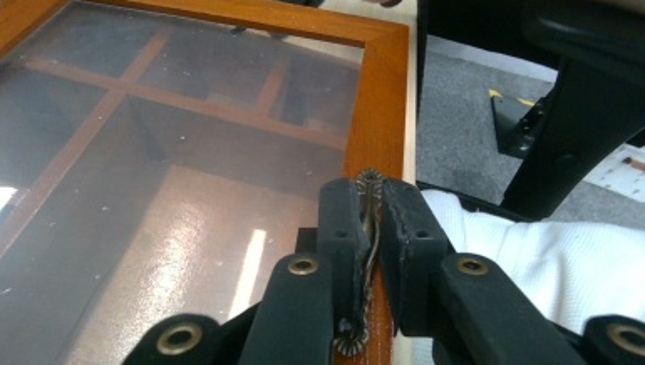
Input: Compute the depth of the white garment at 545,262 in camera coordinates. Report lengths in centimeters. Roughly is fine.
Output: 27cm
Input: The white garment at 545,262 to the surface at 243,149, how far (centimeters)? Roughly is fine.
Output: 24cm
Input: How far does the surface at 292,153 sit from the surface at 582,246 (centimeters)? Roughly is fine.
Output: 24cm
